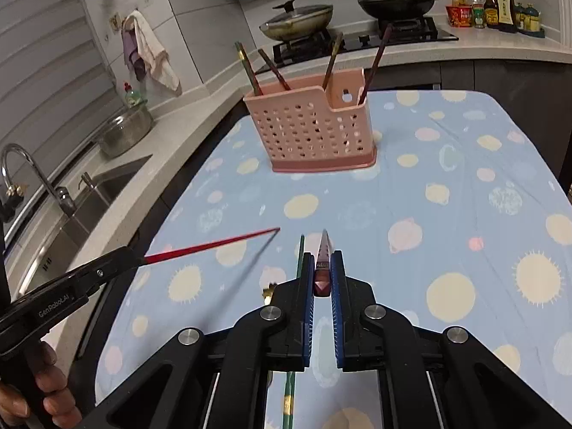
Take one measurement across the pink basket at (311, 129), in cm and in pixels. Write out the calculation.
True size ≈ 15.9 cm
Edges: (302, 76), (318, 171)
Size in the image = √((318 - 302)² + (171 - 76)²) = 96 px
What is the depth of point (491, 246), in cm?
25.5
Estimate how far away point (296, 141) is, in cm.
41.3
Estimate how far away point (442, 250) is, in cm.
27.2
